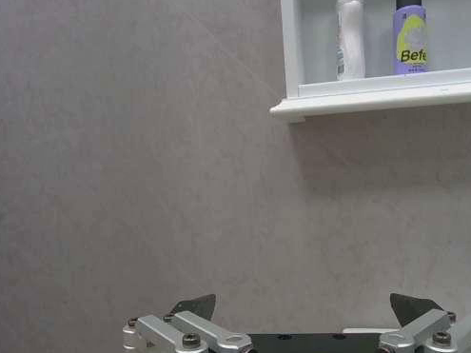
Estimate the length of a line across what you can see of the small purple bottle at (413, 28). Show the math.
Actual span ≈ 4.2 cm
Endpoints: (394, 29), (426, 28)
Span in pixels = √((426 - 394)² + (29 - 28)²) = 32 px
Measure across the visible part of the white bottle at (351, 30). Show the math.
Actual span ≈ 3.4 cm
Endpoints: (339, 30), (363, 30)
Span in pixels = 363 - 339 = 24 px
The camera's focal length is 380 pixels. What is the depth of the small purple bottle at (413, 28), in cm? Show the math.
Distance from the camera = focal length × actual span / span in pixels = 380 × 4.2 / 32 = 49.9 cm
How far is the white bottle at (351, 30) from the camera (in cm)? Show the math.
Distance from the camera = focal length × actual span / span in pixels = 380 × 3.4 / 24 = 53.8 cm
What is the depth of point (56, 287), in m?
0.79
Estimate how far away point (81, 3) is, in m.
0.68
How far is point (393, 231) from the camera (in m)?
0.64
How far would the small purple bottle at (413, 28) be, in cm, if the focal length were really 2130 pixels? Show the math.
Distance from the camera = focal length × actual span / span in pixels = 2130 × 4.2 / 32 = 279.6 cm
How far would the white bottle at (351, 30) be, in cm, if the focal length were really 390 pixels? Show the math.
Distance from the camera = focal length × actual span / span in pixels = 390 × 3.4 / 24 = 55.2 cm
